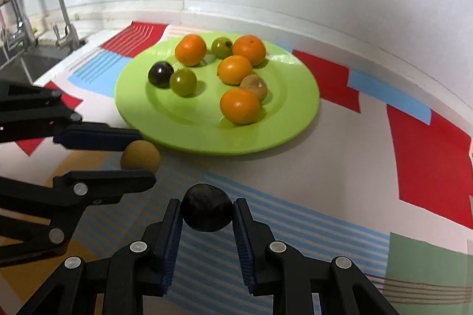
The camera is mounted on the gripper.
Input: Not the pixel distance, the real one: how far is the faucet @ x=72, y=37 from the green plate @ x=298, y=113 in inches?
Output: 16.8 inches
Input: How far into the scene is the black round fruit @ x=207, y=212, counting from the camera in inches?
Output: 4.0 inches
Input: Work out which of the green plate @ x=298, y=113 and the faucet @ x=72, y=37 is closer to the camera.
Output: the green plate
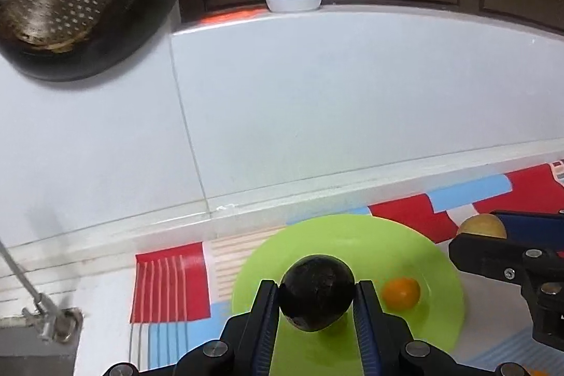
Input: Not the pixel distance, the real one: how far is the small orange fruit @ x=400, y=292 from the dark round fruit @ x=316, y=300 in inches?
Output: 7.1 inches
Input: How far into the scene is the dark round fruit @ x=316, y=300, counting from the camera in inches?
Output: 4.3 inches
